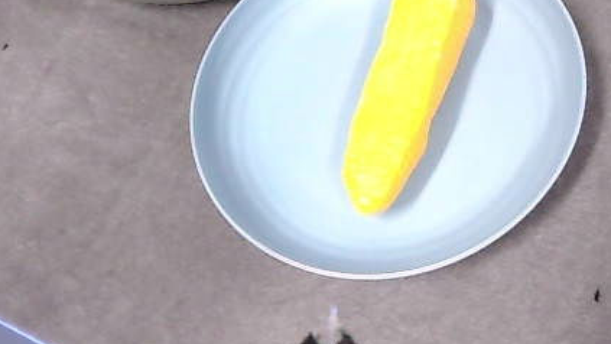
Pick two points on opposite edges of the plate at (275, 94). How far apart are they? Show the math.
Actual size ≈ 20.1 cm
Edges: (191, 104), (585, 104)
Size in the image = 585 - 191 = 394 px
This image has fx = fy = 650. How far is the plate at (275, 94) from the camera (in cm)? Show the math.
Depth = focal length * actual size / size in the image = 650 * 20.1 / 394 = 33.2 cm
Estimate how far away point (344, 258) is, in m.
0.32
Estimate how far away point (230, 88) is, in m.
0.37
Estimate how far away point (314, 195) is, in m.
0.34
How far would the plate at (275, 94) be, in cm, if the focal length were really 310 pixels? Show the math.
Depth = focal length * actual size / size in the image = 310 * 20.1 / 394 = 15.8 cm
